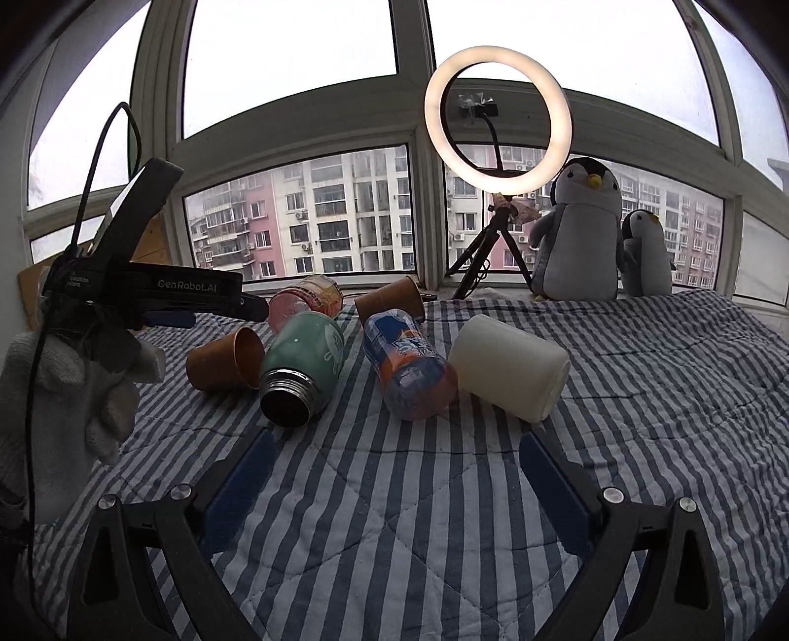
Consider two statements: the blue-wrapped bottle at pixel (417,379) is to the right of the brown paper cup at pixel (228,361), and the blue-wrapped bottle at pixel (417,379) is to the left of the brown paper cup. Which statement fails, the second claim or the first claim?
Answer: The second claim.
Sweeping across the image from its left edge, which of the blue-wrapped bottle at pixel (417,379) or the brown paper cup would the gripper draw level with first?
Answer: The brown paper cup.
